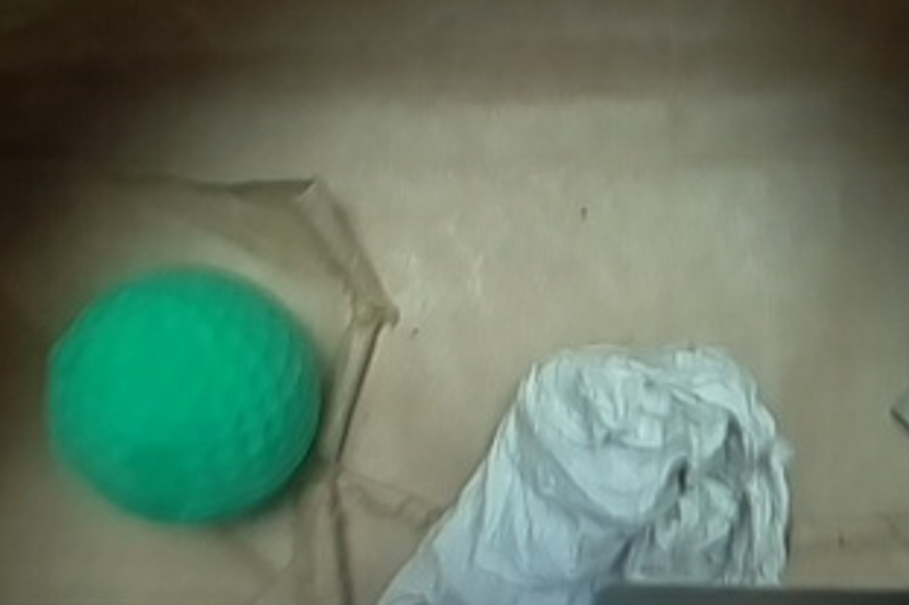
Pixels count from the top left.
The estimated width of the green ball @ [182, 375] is 40 millimeters.
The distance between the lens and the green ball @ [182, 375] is 139 millimeters.
